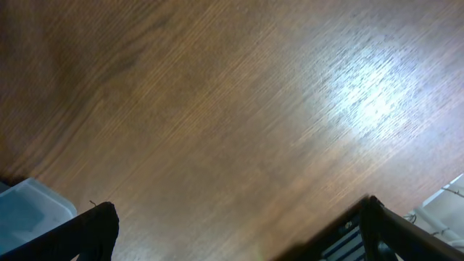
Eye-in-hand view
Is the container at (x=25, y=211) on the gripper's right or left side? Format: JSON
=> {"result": "left"}
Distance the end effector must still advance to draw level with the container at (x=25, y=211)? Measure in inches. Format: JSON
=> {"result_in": 5.3}
